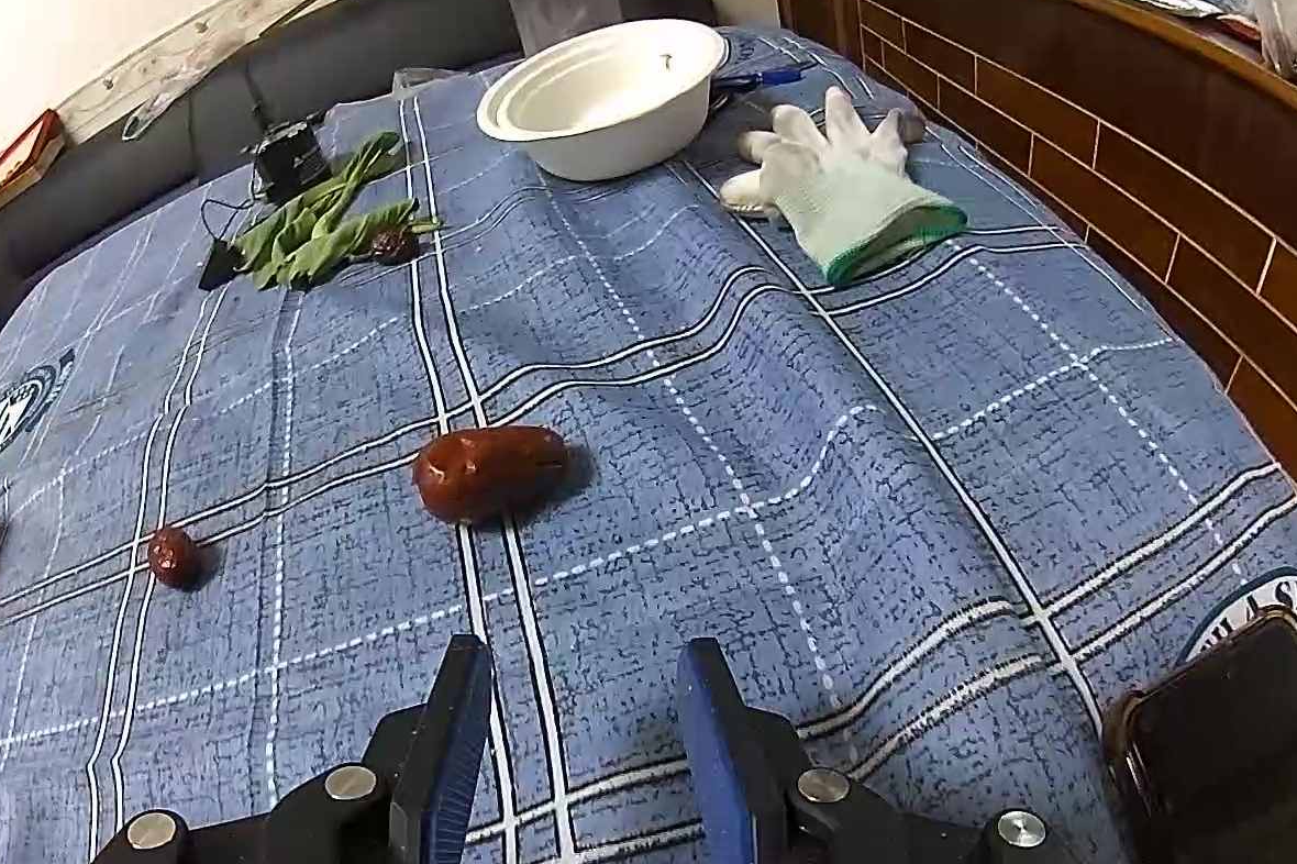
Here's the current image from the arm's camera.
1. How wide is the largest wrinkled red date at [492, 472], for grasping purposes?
Measured across, the largest wrinkled red date at [492, 472] comes to 0.028 m.
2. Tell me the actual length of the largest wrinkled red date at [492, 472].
The estimated length of the largest wrinkled red date at [492, 472] is 0.048 m.
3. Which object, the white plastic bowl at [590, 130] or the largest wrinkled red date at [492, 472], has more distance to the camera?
From the camera's viewpoint, the farther of the white plastic bowl at [590, 130] and the largest wrinkled red date at [492, 472] is the white plastic bowl.
